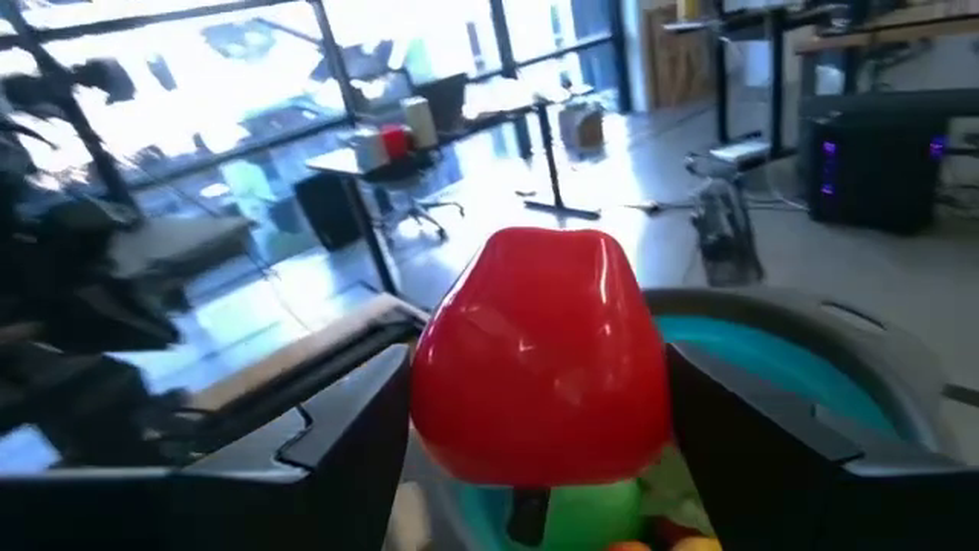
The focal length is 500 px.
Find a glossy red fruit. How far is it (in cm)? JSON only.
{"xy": [542, 391], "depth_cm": 9.4}
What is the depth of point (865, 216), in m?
2.33
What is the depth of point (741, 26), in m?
2.75
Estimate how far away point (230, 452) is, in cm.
6.1
